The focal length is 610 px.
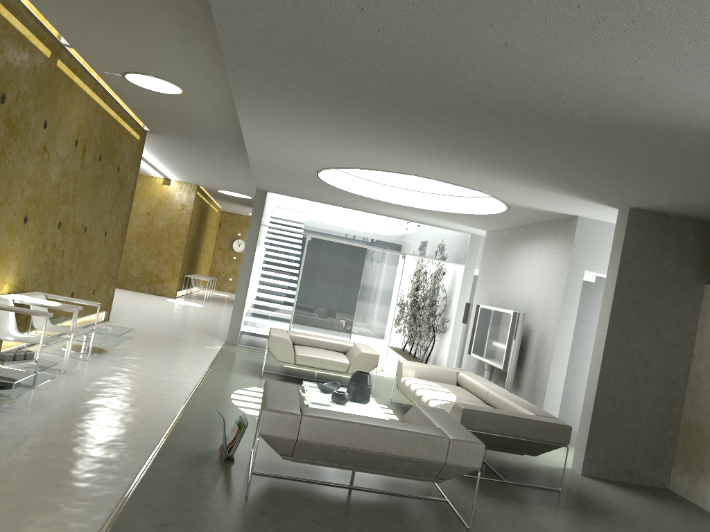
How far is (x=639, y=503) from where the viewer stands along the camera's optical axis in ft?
17.8

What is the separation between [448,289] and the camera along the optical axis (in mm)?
11800

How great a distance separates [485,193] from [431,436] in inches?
141

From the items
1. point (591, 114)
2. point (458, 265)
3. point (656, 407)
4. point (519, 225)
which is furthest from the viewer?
point (458, 265)

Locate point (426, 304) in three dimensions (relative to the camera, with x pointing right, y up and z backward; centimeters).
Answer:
(143, -77, -1225)

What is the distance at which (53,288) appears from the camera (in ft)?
24.8

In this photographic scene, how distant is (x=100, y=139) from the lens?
8.23 meters

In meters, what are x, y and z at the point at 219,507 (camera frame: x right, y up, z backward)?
(-0.80, -1.42, -3.63)

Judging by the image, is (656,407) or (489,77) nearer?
(489,77)

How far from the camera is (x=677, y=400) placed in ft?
20.3

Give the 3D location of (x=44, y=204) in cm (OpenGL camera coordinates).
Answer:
(-341, 68, -676)

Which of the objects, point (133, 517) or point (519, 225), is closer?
point (133, 517)

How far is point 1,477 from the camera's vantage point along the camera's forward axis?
11.3ft

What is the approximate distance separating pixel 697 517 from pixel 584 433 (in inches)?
46.1

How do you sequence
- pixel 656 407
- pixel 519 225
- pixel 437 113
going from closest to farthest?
pixel 437 113 → pixel 656 407 → pixel 519 225

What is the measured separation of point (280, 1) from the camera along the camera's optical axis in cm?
292

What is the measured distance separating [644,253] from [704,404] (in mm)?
1550

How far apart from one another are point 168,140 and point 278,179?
314 centimetres

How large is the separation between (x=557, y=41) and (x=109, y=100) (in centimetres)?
705

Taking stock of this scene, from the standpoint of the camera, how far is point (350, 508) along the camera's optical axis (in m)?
4.00

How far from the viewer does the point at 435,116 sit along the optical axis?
14.1 feet

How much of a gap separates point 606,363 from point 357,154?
3223 mm

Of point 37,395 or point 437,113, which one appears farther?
point 37,395
